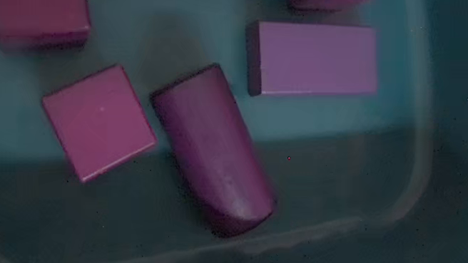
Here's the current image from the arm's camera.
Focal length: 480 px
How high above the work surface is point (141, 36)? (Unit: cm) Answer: 0.0cm
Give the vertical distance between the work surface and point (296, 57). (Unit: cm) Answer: 1.9cm
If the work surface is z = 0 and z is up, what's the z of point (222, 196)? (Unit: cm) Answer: 2.8cm
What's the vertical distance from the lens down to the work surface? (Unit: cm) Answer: 20.0cm
